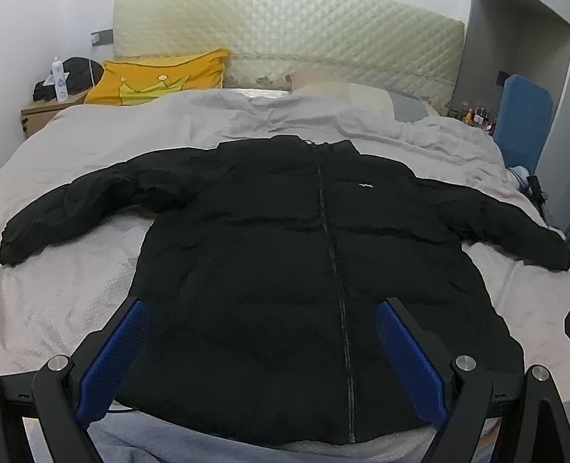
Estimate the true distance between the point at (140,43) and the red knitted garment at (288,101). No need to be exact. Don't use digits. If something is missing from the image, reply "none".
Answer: none
I want to know how far the nightstand at (38,109) is from the point at (460,0). No need to be exact. Don't use digits. If something is missing from the image, reply "none".
Answer: Two hundred twenty centimetres.
Point to the yellow crown pillow. If something is missing from the image, reply "none".
Answer: (159,80)
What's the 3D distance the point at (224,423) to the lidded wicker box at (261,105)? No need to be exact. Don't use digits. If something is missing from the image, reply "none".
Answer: none
Point to a black puffer jacket. If something is missing from the image, reply "none".
Answer: (291,268)
